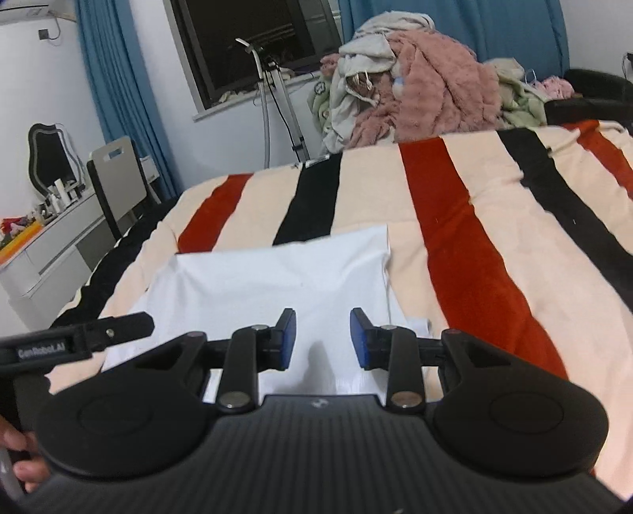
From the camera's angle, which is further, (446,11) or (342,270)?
(446,11)

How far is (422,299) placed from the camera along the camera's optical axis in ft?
0.82

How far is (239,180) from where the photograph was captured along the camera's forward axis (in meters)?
0.63

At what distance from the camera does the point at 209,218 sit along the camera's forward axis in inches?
19.96

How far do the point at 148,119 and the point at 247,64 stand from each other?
725 mm

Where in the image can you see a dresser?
(48, 245)

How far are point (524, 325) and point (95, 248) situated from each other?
170.6 cm

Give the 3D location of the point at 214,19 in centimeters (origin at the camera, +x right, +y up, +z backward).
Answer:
(-67.4, 141.3, -134.3)

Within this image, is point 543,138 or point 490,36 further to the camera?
point 490,36

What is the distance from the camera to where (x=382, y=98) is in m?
1.04

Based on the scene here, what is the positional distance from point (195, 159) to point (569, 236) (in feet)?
6.39

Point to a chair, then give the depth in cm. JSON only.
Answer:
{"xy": [119, 178], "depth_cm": 112.0}

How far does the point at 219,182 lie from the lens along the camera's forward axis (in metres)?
0.65

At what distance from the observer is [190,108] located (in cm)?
158.5

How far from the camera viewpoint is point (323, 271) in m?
0.24

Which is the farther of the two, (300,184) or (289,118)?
(289,118)

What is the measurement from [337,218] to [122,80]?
74.93 inches

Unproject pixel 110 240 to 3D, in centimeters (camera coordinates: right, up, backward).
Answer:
(-122.3, 2.3, -138.1)

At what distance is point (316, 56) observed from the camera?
1.47 metres
